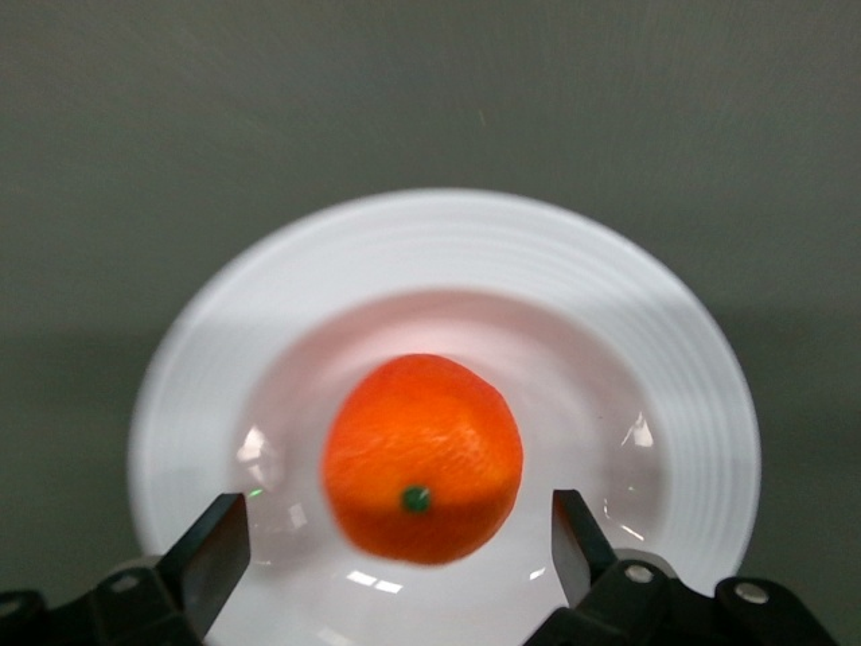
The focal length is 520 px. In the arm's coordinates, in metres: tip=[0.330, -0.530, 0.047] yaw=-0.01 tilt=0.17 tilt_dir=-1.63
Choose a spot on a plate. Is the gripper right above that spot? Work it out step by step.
Plate: pixel (616, 373)
Where the gripper would land: (401, 525)
Gap right in the image ~ 0.079 m
Gap up in the image ~ 0.035 m
Image right, in the arm's axes = (cos(yaw), sin(yaw)) = (cos(-0.01), sin(-0.01)) = (1.000, -0.010)
Image up, in the arm's axes = (-sin(yaw), cos(yaw)) = (0.010, 1.000)
Move = gap right * image right + gap up * image up = 0.079 * (1.000, -0.010) + 0.035 * (0.010, 1.000) = (0.079, 0.034) m
Goal = tip + move = (0.330, -0.530) + (0.079, 0.034) = (0.409, -0.496) m
Distance to move = sqrt(0.079**2 + 0.034**2) = 0.086 m
Lined up (within 0.02 m)? 0.086 >= 0.02, so no
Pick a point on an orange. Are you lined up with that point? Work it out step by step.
Orange: pixel (423, 454)
Where the gripper would land: (401, 525)
Gap right in the image ~ 0.008 m
Gap up in the image ~ 0.028 m
Image right, in the arm's axes = (cos(yaw), sin(yaw)) = (cos(-0.01), sin(-0.01)) = (1.000, -0.010)
Image up, in the arm's axes = (-sin(yaw), cos(yaw)) = (0.010, 1.000)
Move = gap right * image right + gap up * image up = 0.008 * (1.000, -0.010) + 0.028 * (0.010, 1.000) = (0.008, 0.028) m
Goal = tip + move = (0.330, -0.530) + (0.008, 0.028) = (0.338, -0.502) m
Distance to move = sqrt(0.008**2 + 0.028**2) = 0.029 m
Lined up (within 0.02 m)? 0.029 >= 0.02, so no
